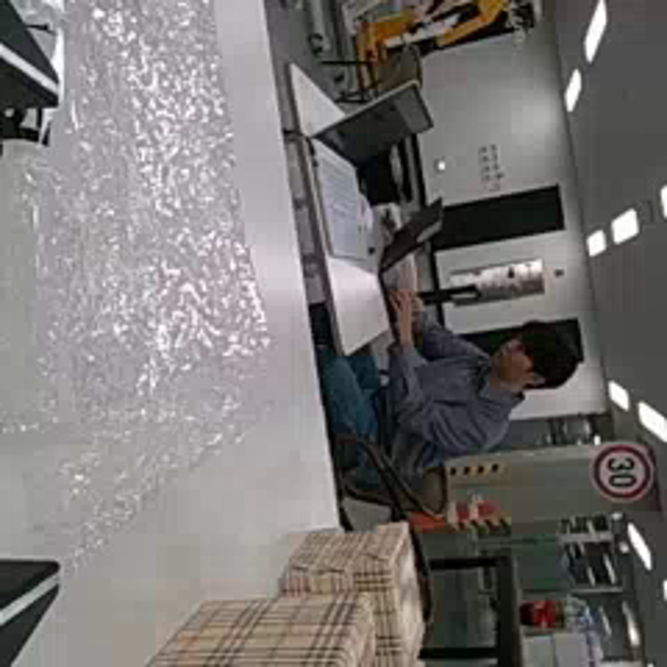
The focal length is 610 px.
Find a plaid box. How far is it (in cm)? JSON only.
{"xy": [290, 632], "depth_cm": 31.6}
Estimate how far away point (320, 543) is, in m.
0.55
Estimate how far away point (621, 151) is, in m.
6.79
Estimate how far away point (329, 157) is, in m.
1.31
